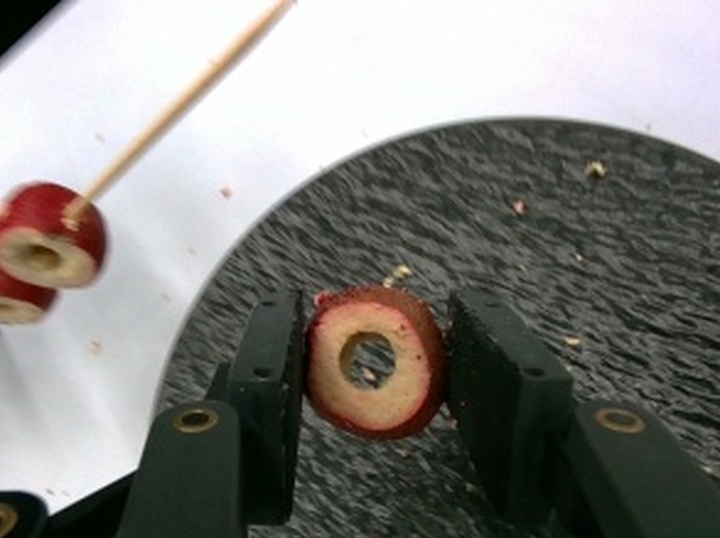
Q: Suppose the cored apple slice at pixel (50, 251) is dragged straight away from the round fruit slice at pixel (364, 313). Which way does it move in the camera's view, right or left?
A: left
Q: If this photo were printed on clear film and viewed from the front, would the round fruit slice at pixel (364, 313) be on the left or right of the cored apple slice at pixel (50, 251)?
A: right
